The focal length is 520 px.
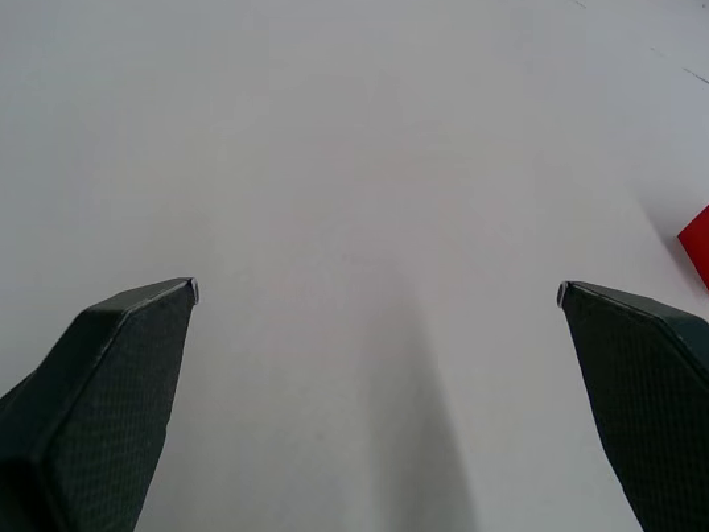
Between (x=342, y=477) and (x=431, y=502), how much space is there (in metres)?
0.021

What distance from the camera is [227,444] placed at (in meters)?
0.121

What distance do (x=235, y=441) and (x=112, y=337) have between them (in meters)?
0.064

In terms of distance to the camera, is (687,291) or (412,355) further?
(687,291)

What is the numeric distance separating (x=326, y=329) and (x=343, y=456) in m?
0.036

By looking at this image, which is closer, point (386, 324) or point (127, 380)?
point (127, 380)

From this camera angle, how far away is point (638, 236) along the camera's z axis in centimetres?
19.7

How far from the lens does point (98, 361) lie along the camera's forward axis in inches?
2.49

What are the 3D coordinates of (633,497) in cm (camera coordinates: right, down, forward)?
(4.0, 3.4, 7.6)

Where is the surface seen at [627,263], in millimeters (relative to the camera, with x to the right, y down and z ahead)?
(98, -1, 187)

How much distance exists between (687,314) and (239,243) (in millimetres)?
123

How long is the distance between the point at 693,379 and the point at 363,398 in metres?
0.085

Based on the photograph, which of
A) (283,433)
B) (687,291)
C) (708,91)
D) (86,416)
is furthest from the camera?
(708,91)

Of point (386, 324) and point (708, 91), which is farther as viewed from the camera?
point (708, 91)

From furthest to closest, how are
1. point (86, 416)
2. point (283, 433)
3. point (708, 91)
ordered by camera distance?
point (708, 91)
point (283, 433)
point (86, 416)

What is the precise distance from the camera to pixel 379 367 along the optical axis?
0.470 feet

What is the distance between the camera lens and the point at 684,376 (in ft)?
0.214

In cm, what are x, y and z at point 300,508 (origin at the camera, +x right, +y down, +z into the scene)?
(-1.2, 5.4, 11.6)

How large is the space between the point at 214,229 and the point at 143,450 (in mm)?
99

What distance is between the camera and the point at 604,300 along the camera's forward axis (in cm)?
8.6

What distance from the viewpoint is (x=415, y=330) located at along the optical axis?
153mm

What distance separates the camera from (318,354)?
143 mm

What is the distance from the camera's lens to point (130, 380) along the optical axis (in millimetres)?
71
